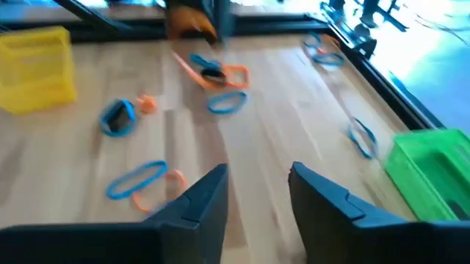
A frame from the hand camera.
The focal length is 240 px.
Q: how far are the fingertips from the green basket at pixel (428, 161)?
The gap between the jaw tips and the green basket at pixel (428, 161) is about 37.2 cm.

